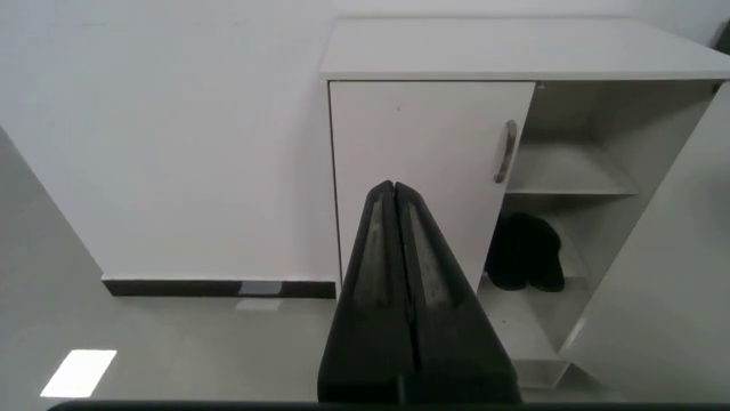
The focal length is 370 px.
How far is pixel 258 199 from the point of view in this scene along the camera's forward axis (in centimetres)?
75.4

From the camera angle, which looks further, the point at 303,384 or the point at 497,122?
the point at 303,384

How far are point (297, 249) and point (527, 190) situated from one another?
522 millimetres

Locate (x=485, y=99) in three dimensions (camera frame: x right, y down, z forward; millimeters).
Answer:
(134, -124, 414)

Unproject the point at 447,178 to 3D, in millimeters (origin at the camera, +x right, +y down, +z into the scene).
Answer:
(105, -41, 476)

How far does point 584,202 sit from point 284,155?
22.20 inches

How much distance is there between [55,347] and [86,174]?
0.45 meters

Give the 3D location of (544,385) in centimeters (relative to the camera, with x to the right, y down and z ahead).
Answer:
(39.5, 38.3, 81.7)

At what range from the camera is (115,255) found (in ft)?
2.84

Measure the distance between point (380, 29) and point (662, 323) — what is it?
2.048ft

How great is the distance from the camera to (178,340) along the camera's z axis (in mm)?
872

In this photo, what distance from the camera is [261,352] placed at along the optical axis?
0.86 metres

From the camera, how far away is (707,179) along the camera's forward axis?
0.47 meters

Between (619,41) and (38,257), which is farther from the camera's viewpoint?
(38,257)

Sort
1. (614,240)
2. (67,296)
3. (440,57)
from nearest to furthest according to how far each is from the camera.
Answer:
(440,57) → (614,240) → (67,296)

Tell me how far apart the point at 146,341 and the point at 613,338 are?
0.97 metres

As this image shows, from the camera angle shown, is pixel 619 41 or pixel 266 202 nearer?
pixel 619 41

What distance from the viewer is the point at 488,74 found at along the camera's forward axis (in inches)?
15.65

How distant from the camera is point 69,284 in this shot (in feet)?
3.20

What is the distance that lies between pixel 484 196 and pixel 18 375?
1.03 m

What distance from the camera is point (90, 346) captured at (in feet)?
2.81

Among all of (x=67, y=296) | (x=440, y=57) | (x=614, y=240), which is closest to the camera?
(x=440, y=57)

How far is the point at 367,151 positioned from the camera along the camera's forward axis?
1.457 feet
